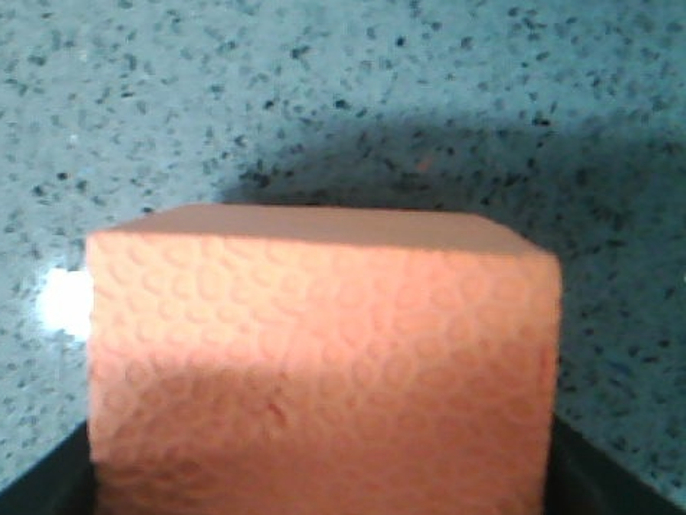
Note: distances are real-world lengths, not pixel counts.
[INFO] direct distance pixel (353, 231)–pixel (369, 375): 23 mm
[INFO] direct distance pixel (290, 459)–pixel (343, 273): 25 mm
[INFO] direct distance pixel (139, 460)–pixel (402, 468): 34 mm
